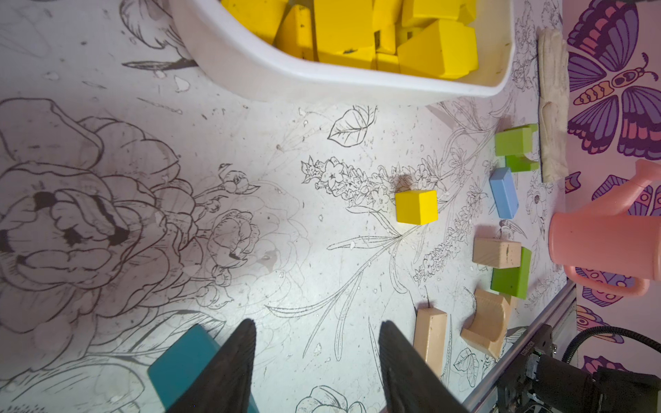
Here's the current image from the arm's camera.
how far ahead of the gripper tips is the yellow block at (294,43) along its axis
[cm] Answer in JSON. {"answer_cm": 8.3}
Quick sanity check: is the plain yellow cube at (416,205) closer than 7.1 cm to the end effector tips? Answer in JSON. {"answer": false}
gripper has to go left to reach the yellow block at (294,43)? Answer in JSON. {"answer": true}
